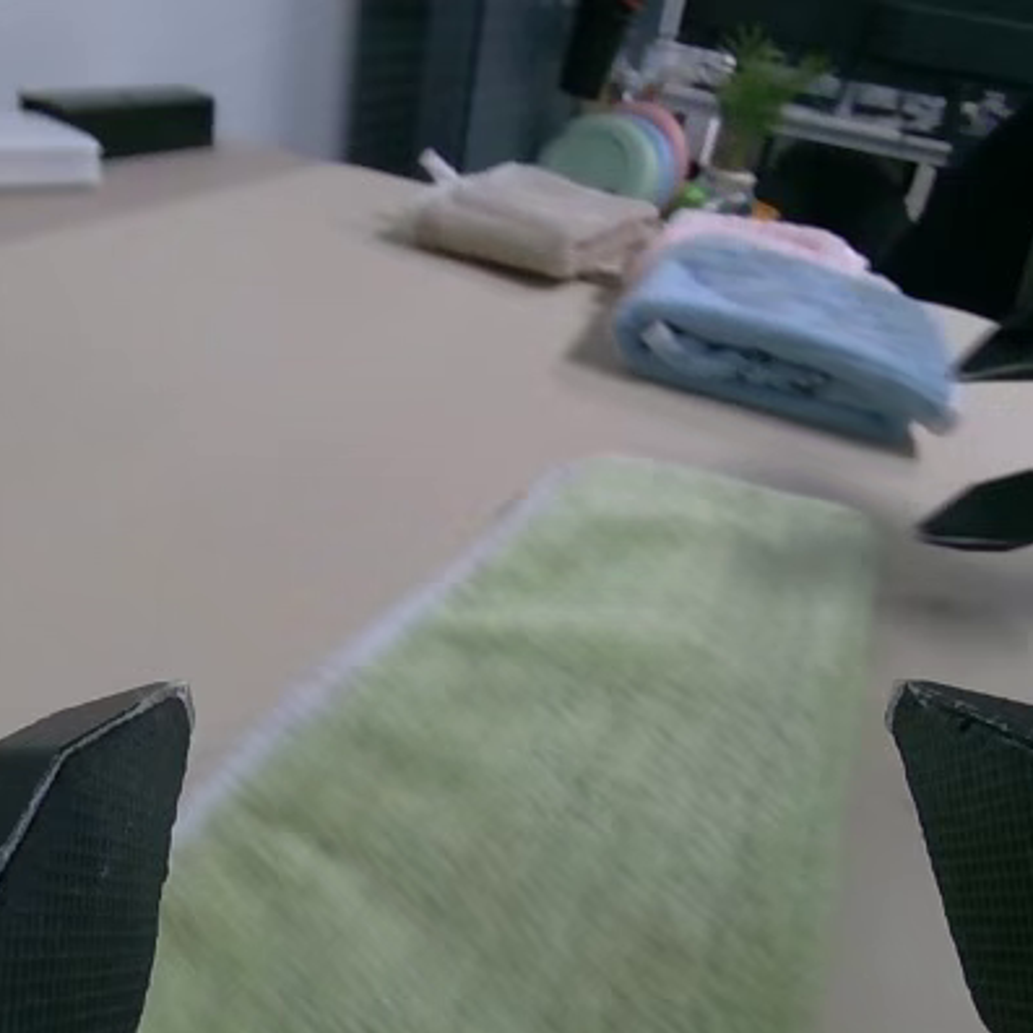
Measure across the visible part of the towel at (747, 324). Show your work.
Physical size: about 15.5 cm
Opposite edges: (629, 291), (952, 382)
Apparent size = sqrt((952 - 629)^2 + (382 - 291)^2) = 336 px
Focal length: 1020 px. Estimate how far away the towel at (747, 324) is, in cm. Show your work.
Distance from the camera = focal length * physical size / apparent size = 1020 * 15.5 / 336 = 47.1 cm
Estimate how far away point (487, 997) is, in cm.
17.4
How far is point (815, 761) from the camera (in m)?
0.253
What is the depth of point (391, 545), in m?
0.315
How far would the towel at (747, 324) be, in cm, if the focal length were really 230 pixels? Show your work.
Distance from the camera = focal length * physical size / apparent size = 230 * 15.5 / 336 = 10.6 cm
